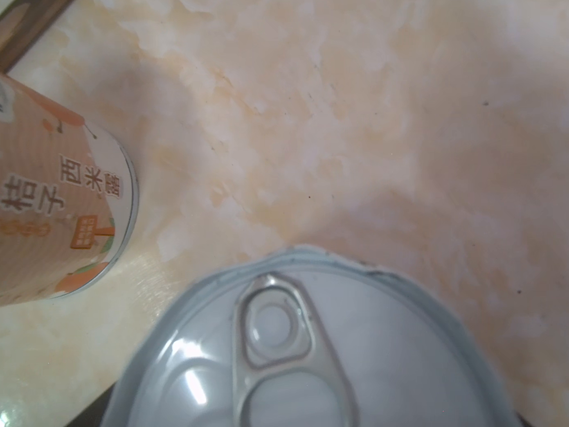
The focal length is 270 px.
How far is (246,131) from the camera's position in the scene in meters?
0.12

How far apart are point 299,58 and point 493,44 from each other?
0.279 ft

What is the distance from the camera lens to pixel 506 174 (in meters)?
0.11

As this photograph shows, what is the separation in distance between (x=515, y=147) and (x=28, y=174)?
16.8 centimetres

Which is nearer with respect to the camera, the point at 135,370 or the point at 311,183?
the point at 135,370

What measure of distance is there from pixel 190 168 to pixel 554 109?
6.14 inches

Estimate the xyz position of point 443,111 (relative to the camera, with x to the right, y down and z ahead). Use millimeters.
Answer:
(68, -41, 113)

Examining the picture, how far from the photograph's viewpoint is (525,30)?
11.3 centimetres

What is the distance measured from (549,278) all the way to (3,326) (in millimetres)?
222

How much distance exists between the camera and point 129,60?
0.13 meters

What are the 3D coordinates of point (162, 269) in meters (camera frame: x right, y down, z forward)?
(-0.051, 0.021, 0.118)

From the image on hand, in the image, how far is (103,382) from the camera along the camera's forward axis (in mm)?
115

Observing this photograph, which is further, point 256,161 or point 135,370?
point 256,161

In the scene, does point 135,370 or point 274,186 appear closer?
point 135,370

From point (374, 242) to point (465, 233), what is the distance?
0.119 ft

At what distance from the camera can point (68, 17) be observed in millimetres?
136

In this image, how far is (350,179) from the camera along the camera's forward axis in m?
0.11

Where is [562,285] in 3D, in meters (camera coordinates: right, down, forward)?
(0.107, 0.026, 0.102)

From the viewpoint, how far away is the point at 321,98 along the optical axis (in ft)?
0.39

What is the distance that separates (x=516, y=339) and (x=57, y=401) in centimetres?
18.0

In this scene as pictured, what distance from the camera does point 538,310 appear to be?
10.2 cm
